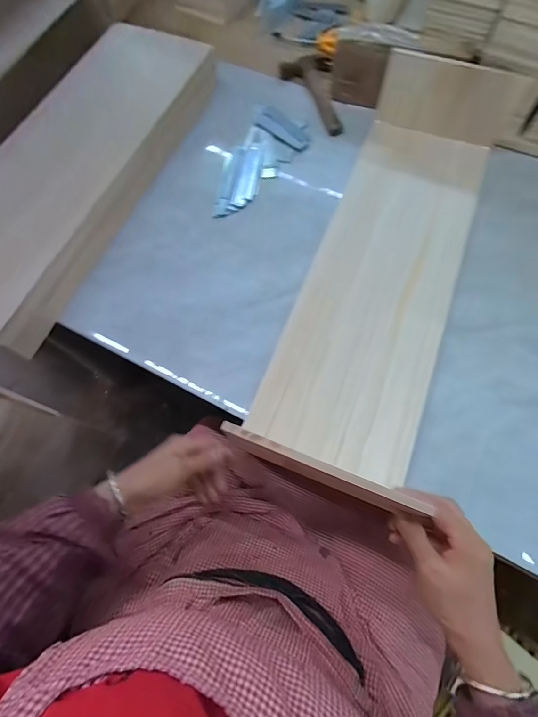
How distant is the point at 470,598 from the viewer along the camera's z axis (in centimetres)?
28.9

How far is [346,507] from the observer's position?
0.54 meters

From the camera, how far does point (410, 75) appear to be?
0.54m

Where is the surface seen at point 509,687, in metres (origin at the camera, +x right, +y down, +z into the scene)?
(0.175, 0.240, 0.263)

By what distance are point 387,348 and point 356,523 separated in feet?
0.87

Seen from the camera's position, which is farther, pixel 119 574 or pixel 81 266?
pixel 81 266

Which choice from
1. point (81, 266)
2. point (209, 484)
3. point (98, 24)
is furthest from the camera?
point (98, 24)

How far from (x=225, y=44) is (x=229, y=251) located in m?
0.56

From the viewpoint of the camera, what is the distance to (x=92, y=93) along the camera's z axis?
20.59 inches

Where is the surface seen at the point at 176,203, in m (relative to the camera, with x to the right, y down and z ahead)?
(-0.143, -0.242, 0.562)

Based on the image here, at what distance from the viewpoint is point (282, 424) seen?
438 mm

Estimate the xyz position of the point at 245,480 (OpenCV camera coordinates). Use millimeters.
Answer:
(-36, 186, 550)

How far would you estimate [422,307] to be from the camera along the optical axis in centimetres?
48.6

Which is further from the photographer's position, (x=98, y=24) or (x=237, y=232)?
(x=98, y=24)

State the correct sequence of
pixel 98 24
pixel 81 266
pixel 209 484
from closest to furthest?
pixel 209 484, pixel 81 266, pixel 98 24

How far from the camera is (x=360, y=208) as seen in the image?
0.55m

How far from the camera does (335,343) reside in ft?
1.56

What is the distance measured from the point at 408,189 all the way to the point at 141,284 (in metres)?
0.44

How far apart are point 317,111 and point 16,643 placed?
0.81 m

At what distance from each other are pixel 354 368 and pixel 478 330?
7.08 inches

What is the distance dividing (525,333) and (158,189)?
0.57 meters

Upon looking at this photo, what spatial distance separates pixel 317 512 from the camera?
1.771 feet

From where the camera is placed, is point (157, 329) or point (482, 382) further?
point (157, 329)
